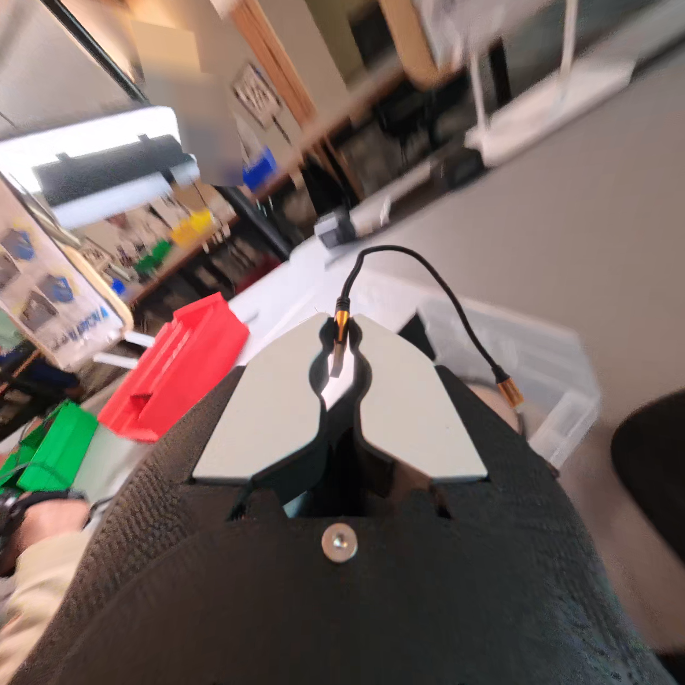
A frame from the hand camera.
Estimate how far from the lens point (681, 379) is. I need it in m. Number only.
0.212
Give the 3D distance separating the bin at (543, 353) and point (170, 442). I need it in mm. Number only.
216
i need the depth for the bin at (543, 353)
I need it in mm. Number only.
197
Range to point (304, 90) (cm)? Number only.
217.9
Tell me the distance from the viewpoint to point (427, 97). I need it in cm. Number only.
147.9
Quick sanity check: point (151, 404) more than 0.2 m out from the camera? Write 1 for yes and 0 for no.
1
